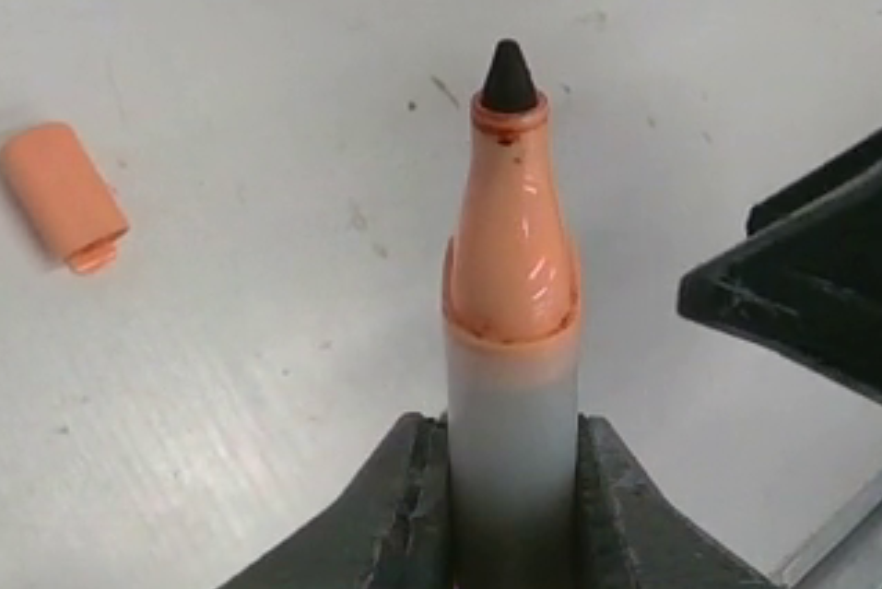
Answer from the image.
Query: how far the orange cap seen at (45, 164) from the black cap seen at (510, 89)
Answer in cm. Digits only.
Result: 26.5
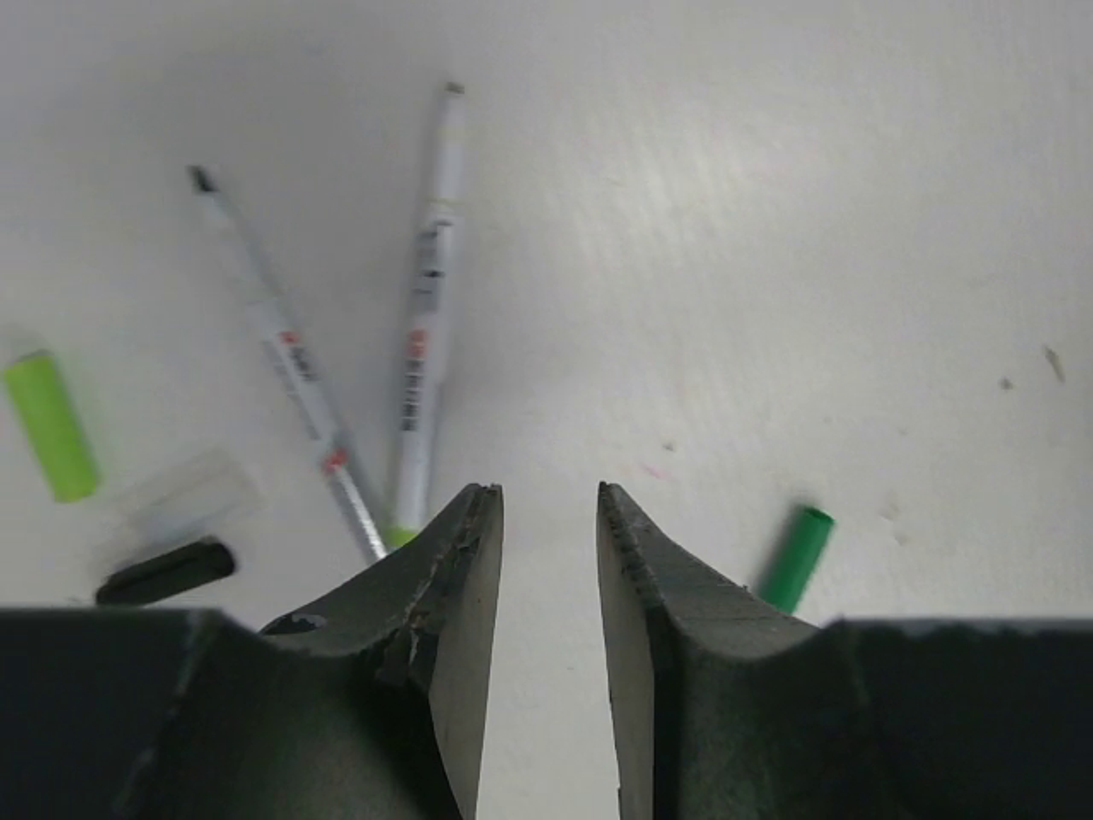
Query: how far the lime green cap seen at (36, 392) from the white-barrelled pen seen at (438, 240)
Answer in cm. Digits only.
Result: 11.6
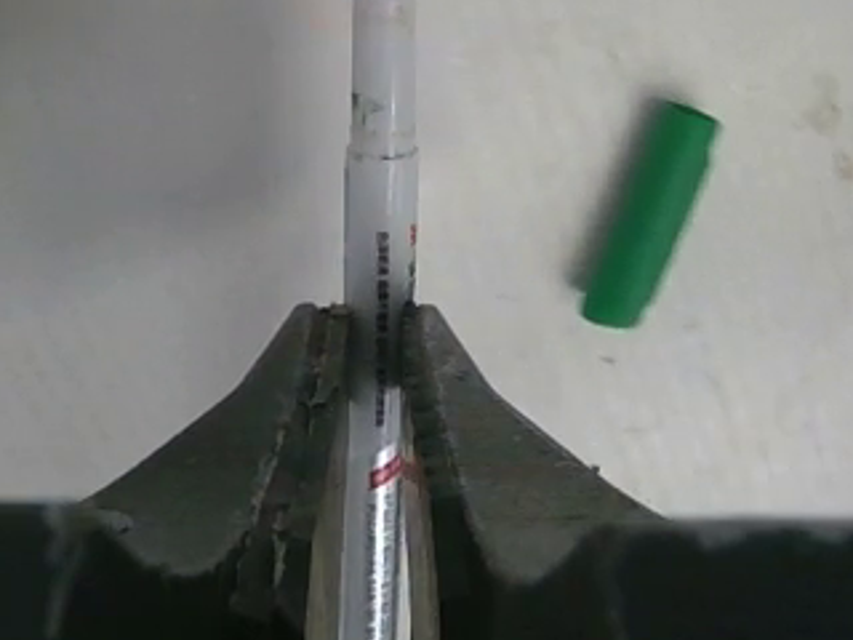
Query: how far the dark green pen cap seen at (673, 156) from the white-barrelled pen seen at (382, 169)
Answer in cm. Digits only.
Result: 7.0
